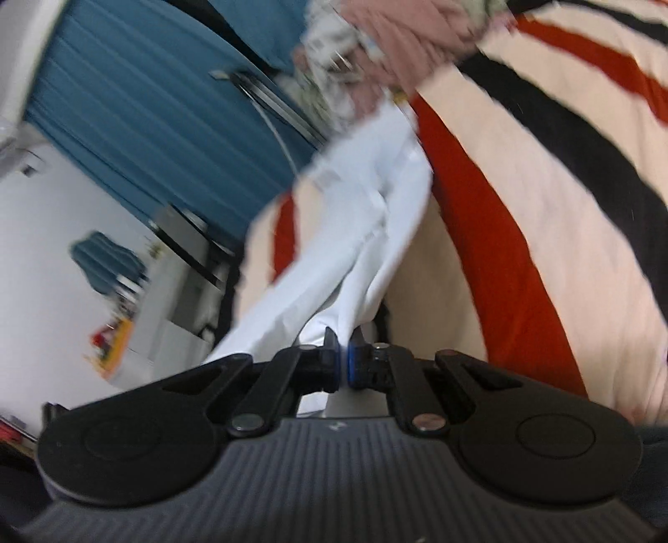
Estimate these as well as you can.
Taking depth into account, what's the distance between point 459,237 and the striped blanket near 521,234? 8.6 centimeters.
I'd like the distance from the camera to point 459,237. 38.9 centimeters.
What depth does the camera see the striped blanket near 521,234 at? 33.3 centimeters.
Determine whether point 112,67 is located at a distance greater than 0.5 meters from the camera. Yep.
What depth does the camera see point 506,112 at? 45.3 centimeters.
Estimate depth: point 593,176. 28.6 centimeters.
